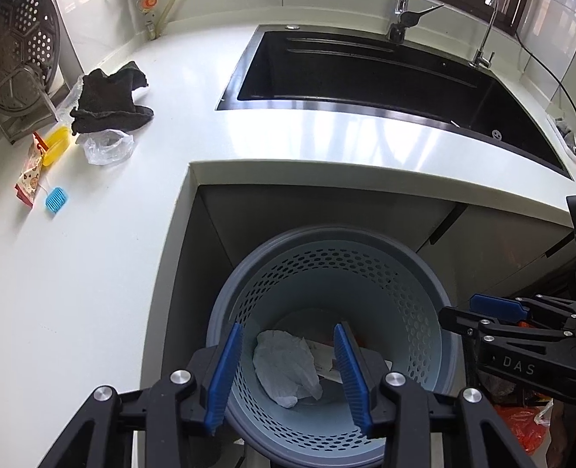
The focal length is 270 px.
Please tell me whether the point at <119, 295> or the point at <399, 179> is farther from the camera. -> The point at <399, 179> is further away.
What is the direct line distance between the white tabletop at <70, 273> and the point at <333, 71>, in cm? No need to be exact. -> The distance is about 67cm.
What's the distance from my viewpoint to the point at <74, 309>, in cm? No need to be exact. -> The camera is 17cm from the point at <74, 309>.
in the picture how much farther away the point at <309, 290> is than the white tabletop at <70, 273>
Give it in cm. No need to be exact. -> My estimate is 22cm.
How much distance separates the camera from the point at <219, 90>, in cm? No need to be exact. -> It's 33cm away.
